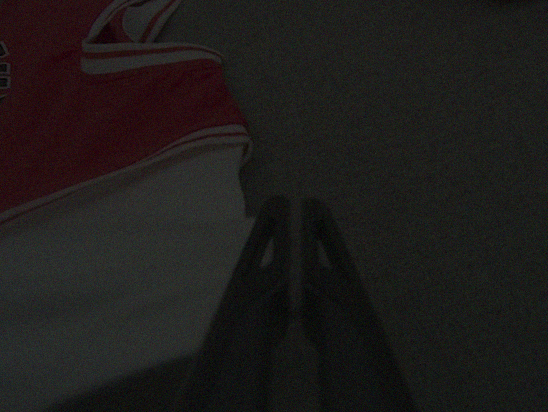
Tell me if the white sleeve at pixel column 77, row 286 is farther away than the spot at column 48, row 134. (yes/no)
no
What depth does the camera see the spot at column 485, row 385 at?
Roughly 131 millimetres from the viewpoint.
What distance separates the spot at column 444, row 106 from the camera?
Looks like 188 millimetres.
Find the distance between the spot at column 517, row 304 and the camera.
Depth: 140 millimetres.
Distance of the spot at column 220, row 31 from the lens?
Its depth is about 262 millimetres.
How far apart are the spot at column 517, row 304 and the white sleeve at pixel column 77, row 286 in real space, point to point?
Around 135 millimetres, point to point.
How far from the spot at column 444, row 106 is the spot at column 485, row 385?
Close to 110 millimetres.
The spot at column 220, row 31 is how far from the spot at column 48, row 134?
About 113 millimetres, straight-line.
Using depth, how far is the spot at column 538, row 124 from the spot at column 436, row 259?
Roughly 72 millimetres.
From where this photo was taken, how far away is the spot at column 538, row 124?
About 172 millimetres from the camera.
